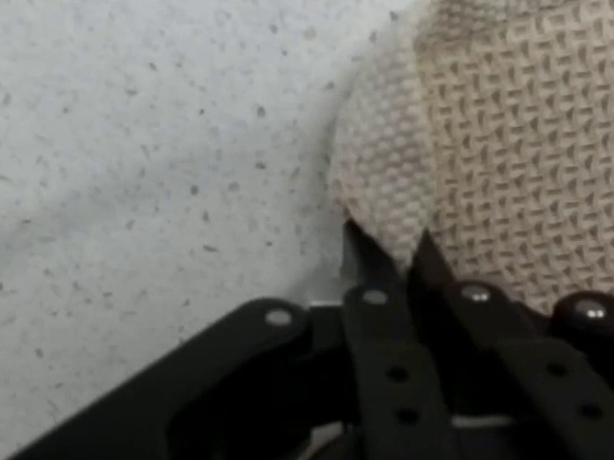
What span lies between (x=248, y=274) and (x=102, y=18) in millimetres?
74

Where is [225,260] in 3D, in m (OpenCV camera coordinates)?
(-0.021, 0.008, 0.180)

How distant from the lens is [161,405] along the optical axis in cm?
9.7

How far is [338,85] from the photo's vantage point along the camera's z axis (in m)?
0.165

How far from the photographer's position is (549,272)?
0.569ft

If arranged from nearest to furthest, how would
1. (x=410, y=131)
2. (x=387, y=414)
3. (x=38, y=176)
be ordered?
(x=387, y=414), (x=410, y=131), (x=38, y=176)

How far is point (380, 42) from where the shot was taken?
16.2cm

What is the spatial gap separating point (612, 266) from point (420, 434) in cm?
10.5

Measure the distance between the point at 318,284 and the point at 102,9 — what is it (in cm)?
8.7

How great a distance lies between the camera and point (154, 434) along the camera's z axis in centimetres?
9.1

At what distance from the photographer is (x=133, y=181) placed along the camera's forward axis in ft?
0.574

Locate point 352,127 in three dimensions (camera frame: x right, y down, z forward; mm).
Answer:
(10, -23, 158)

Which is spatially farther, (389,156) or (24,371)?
(24,371)

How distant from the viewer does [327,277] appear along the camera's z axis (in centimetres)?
18.0

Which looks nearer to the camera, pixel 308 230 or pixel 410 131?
pixel 410 131

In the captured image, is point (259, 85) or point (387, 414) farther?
point (259, 85)

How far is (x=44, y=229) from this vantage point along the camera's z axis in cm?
18.0

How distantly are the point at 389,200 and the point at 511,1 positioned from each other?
0.053m

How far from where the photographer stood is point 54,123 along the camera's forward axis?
0.172 metres

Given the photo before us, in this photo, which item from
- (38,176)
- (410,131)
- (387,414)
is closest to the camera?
(387,414)

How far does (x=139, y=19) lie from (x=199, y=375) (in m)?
0.097

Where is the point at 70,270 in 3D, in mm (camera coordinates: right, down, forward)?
(-64, 11, 183)
